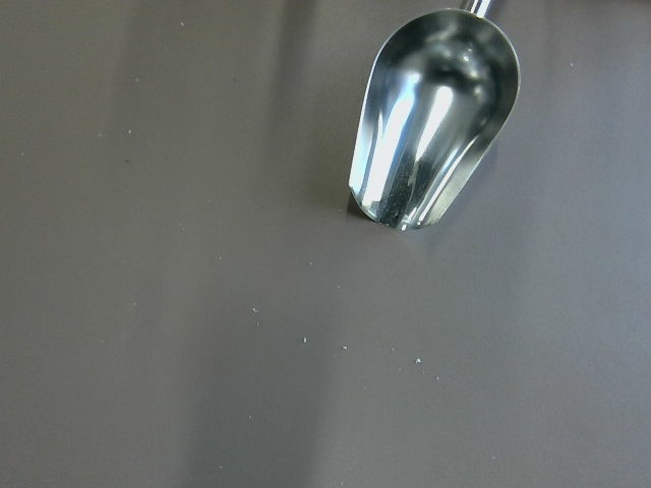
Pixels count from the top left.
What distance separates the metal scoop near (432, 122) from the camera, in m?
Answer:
0.324
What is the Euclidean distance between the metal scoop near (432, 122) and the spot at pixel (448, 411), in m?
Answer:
0.199
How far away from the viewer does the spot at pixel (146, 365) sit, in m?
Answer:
0.341
